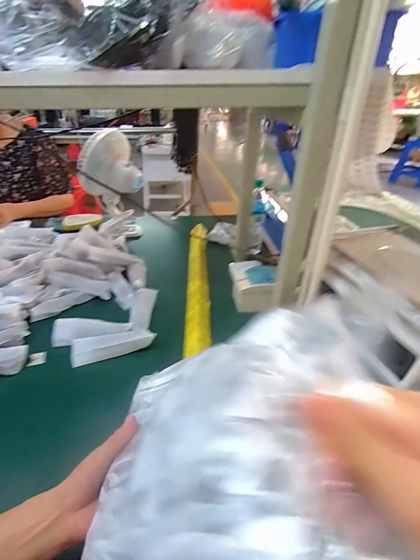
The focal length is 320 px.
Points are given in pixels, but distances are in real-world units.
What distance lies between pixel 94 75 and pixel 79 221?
75.4 cm

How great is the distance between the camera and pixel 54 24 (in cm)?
39.7

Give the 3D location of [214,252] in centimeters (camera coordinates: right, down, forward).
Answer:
(0.8, -9.6, 101.7)

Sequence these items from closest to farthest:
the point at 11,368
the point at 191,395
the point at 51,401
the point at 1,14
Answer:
the point at 191,395 → the point at 1,14 → the point at 11,368 → the point at 51,401

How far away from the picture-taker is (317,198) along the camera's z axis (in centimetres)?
52.8

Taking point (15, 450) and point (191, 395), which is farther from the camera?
point (15, 450)

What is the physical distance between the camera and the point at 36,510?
317 millimetres

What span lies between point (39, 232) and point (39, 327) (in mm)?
393

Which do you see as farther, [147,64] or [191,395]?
[147,64]

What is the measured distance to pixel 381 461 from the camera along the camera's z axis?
0.15 meters

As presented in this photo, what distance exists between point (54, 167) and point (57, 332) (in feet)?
2.78

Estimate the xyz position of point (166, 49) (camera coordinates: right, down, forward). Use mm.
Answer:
(-62, -324, 408)

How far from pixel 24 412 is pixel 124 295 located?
1.193 feet

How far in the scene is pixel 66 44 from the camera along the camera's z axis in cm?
40.9

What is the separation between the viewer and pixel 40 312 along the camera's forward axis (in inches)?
26.60

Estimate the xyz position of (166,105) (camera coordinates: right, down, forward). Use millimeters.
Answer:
(-65, -260, 440)

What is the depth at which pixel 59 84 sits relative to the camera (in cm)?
39.9

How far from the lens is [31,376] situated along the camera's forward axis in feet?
2.44

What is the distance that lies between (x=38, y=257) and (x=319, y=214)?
25.76 inches

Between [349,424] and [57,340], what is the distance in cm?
58.5

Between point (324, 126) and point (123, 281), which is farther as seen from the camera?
point (123, 281)

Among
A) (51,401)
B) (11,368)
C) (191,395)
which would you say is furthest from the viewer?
(51,401)

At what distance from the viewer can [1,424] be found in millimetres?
711
